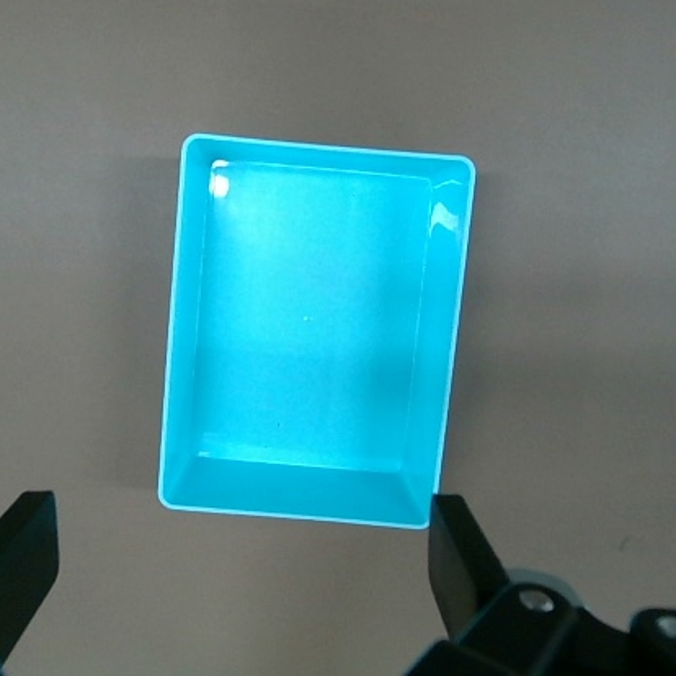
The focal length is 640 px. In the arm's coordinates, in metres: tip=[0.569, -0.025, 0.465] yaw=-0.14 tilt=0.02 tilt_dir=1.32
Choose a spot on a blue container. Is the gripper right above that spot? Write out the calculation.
Blue container: pixel (182, 381)
Where the gripper would land: (272, 323)
Error right in the picture ≈ -0.084 m
Error up in the picture ≈ -0.047 m
Picture right, in the arm's axes = (cos(yaw), sin(yaw)) = (cos(-0.14), sin(-0.14)) = (0.990, -0.140)
Picture up, in the arm's axes = (-sin(yaw), cos(yaw)) = (0.140, 0.990)
Move = error right × picture right + error up × picture up = -0.084 × (0.990, -0.140) + (-0.047) × (0.140, 0.990) = (-0.090, -0.035) m
Goal = tip + move = (0.569, -0.025) + (-0.090, -0.035) = (0.479, -0.060) m
Length of the move = √((-0.090)² + (-0.035)²) = 0.097 m
Lined up (within 0.02 m)? 0.097 ≥ 0.02, so no
